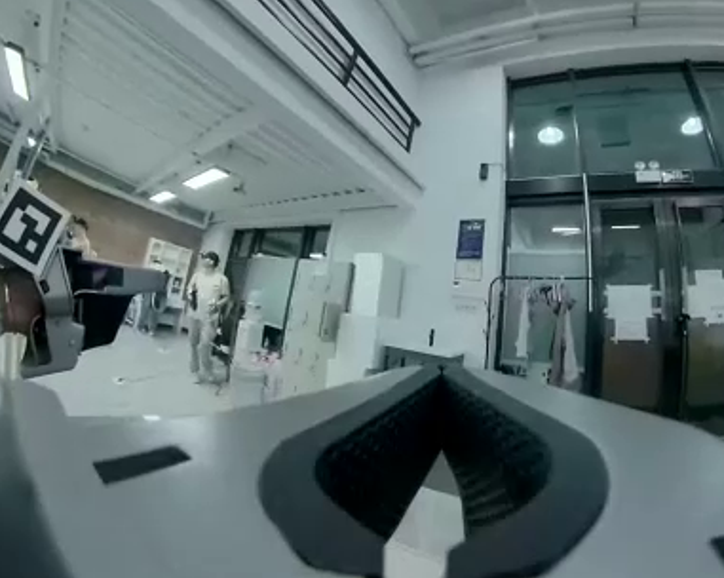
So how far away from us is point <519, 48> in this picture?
8 ft
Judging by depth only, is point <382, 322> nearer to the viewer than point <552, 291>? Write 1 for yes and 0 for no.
0
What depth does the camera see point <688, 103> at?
5 ft
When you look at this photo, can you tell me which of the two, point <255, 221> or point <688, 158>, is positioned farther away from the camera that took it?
Point <255, 221>
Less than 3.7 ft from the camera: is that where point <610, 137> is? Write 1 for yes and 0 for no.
0
